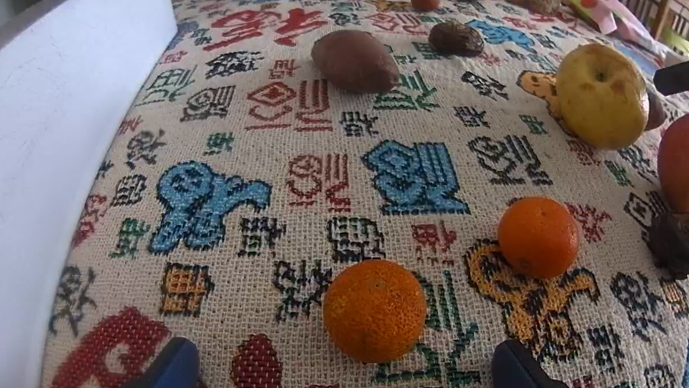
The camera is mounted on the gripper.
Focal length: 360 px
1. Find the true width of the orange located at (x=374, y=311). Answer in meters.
About 0.031 meters.
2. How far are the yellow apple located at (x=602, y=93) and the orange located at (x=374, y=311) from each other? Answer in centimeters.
About 18.0 centimeters.
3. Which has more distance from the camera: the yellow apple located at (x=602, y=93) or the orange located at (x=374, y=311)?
The yellow apple.
